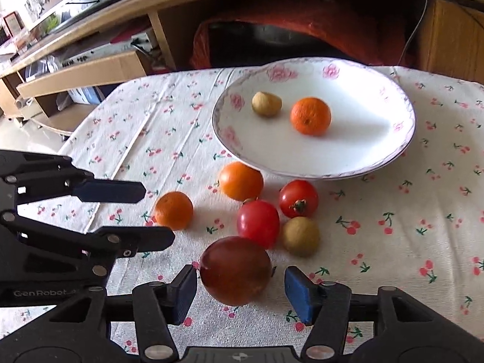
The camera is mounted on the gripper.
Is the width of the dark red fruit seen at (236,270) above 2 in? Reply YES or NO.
NO.
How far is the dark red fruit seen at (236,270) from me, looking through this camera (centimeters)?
12.9 cm.
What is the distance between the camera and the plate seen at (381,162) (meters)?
0.171 m.
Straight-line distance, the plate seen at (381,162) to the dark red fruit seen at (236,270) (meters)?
0.122 m.
